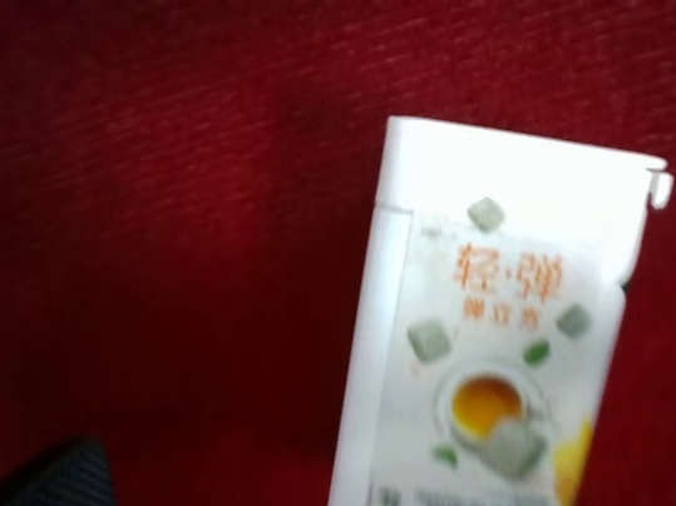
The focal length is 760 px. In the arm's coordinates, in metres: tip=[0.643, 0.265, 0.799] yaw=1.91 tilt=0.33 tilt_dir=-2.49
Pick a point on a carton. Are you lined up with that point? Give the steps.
Carton: at (489, 363)
Going straight down, the gripper lands at: (431, 467)
Error right in the picture ≈ 0.009 m
Error up in the picture ≈ 0.018 m
Picture right, in the arm's axes = (cos(yaw), sin(yaw)) = (cos(1.91), sin(1.91)) = (-0.333, 0.943)
Picture up, in the arm's axes = (-sin(yaw), cos(yaw)) = (-0.943, -0.333)
Move = error right × picture right + error up × picture up = 0.009 × (-0.333, 0.943) + 0.018 × (-0.943, -0.333) = (-0.020, 0.002) m
Target = tip + move = (0.643, 0.265) + (-0.020, 0.002) = (0.623, 0.267) m
Length of the move = √((-0.020)² + 0.002²) = 0.02010 m
Lined up (within 0.02 m)? 0.02010 ≥ 0.02, so no
